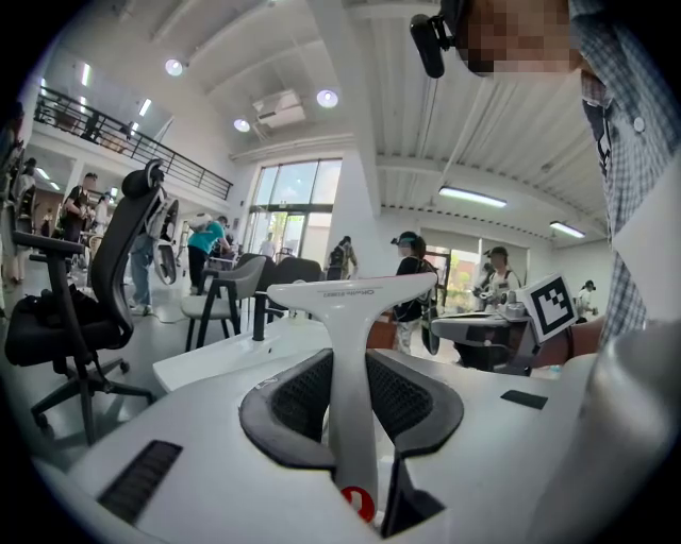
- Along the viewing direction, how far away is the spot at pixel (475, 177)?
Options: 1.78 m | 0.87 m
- 1.78 m
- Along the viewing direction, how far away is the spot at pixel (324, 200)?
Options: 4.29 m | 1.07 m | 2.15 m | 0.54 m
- 4.29 m
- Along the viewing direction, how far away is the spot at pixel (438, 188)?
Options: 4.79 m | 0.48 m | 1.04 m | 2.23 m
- 2.23 m
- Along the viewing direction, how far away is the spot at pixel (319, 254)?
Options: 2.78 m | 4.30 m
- 4.30 m
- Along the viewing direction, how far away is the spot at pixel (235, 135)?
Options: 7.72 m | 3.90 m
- 3.90 m
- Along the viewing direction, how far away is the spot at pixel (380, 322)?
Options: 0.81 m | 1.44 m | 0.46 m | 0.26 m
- 1.44 m
